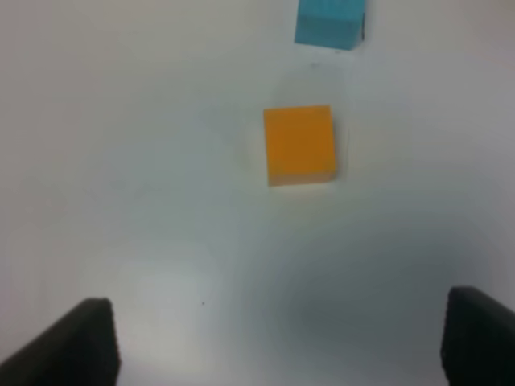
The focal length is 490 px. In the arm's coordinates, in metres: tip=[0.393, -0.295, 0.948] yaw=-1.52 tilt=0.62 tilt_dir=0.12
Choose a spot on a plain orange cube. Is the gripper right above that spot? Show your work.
Plain orange cube: at (301, 157)
Going straight down, the gripper lands at: (269, 310)
Gap right in the picture ≈ 0.019 m
Gap up in the picture ≈ 0.088 m
Picture right, in the arm's axes = (cos(yaw), sin(yaw)) = (cos(-1.52), sin(-1.52)) = (0.051, -0.999)
Picture up, in the arm's axes = (-sin(yaw), cos(yaw)) = (0.999, 0.051)
Move = gap right × picture right + gap up × picture up = 0.019 × (0.051, -0.999) + 0.088 × (0.999, 0.051) = (0.089, -0.014) m
Target = tip + move = (0.393, -0.295) + (0.089, -0.014) = (0.482, -0.309) m
Length of the move = √(0.089² + (-0.014)²) = 0.090 m
Lined up (within 0.02 m)? 0.090 ≥ 0.02, so no
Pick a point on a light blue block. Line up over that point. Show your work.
Light blue block: at (327, 23)
Going straight down, the gripper lands at: (269, 310)
Gap right in the picture ≈ 0.038 m
Gap up in the picture ≈ 0.175 m
Picture right, in the arm's axes = (cos(yaw), sin(yaw)) = (cos(-1.52), sin(-1.52)) = (0.051, -0.999)
Picture up, in the arm's axes = (-sin(yaw), cos(yaw)) = (0.999, 0.051)
Move = gap right × picture right + gap up × picture up = 0.038 × (0.051, -0.999) + 0.175 × (0.999, 0.051) = (0.177, -0.029) m
Target = tip + move = (0.393, -0.295) + (0.177, -0.029) = (0.570, -0.324) m
Length of the move = √(0.177² + (-0.029)²) = 0.179 m
Lined up before the move (within 0.02 m)? 0.179 ≥ 0.02, so no
